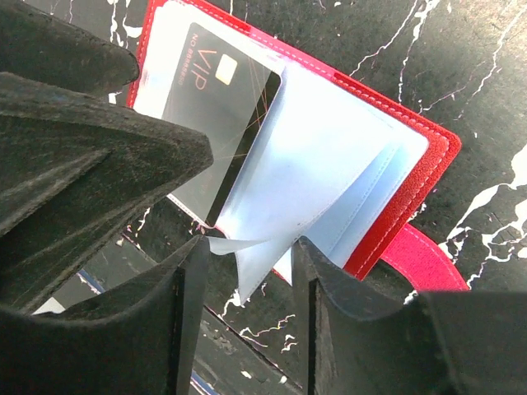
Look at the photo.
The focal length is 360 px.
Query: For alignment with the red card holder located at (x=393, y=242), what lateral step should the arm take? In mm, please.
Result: right 65 mm
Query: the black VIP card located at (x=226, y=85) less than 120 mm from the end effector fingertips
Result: yes
